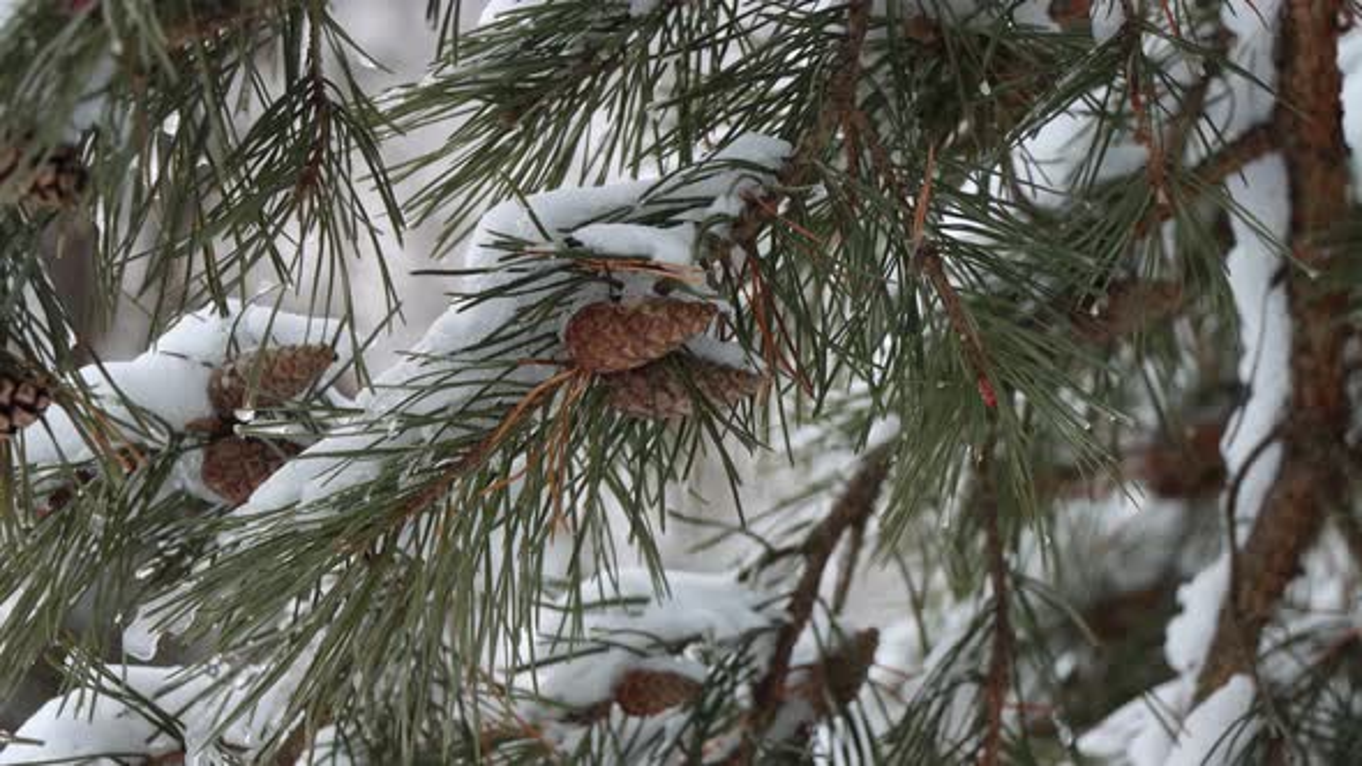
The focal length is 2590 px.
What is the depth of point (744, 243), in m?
0.801
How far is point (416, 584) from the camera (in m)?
0.781
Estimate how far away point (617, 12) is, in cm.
93.0
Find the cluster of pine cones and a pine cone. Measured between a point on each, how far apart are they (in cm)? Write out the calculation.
Cluster of pine cones: at (654, 358), depth ≈ 76.3 cm
Pine cone: at (675, 388), depth ≈ 77.6 cm
Offset across the image ≈ 1.1 cm
Depth offset = 77.6 − 76.3 = 1.3 cm
Straight-line distance = √(offset across the image² + depth offset²) = √(1.1² + 1.3²) = 1.7 cm
